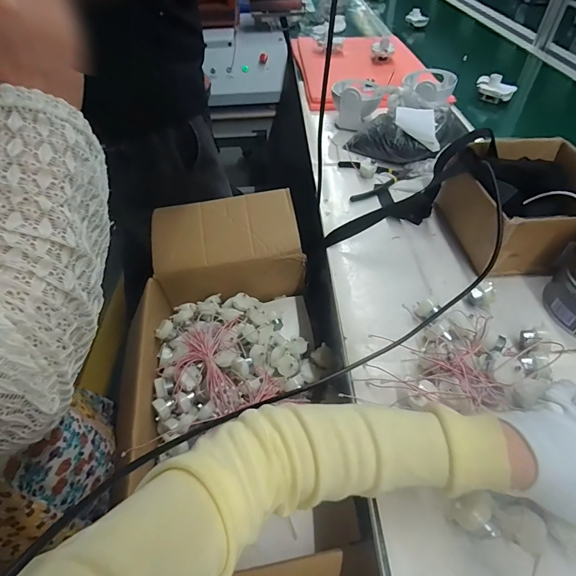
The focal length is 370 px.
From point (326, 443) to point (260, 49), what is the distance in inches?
57.83

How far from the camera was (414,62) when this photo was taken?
1.067 meters

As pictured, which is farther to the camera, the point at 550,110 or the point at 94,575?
the point at 550,110

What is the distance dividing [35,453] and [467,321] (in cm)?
48.4

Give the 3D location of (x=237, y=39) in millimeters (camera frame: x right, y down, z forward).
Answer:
(-189, -924, 1377)

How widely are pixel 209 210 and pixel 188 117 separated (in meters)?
0.154

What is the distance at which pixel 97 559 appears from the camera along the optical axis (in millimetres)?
183

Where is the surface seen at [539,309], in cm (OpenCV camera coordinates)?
(33.2, 2.8, 48.9)

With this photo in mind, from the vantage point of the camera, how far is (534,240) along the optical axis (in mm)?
475

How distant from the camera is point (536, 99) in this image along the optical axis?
145.8cm

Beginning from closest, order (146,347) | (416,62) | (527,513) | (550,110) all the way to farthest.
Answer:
(527,513)
(146,347)
(416,62)
(550,110)

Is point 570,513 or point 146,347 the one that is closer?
point 570,513

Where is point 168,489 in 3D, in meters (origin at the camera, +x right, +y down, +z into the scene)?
(-0.075, 0.126, 0.230)

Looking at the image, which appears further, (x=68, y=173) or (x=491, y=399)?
(x=491, y=399)

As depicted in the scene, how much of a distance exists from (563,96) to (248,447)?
1764mm

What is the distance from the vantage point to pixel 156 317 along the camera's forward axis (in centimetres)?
62.4

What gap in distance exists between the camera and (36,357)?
22.0 cm

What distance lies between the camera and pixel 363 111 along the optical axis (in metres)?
0.802

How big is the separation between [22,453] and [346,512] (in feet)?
1.179

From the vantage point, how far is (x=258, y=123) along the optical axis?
1.465 metres

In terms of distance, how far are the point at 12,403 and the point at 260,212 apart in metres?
0.514

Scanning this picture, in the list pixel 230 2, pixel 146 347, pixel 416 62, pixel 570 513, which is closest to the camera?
pixel 570 513

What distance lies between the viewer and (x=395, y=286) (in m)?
0.525
